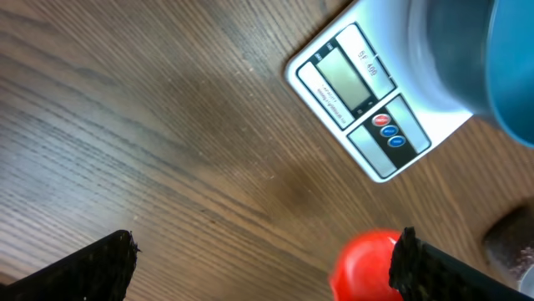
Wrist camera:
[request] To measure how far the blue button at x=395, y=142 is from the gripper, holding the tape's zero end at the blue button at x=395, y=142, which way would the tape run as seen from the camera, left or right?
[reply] Left
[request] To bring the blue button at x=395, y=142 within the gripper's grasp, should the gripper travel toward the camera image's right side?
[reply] Yes
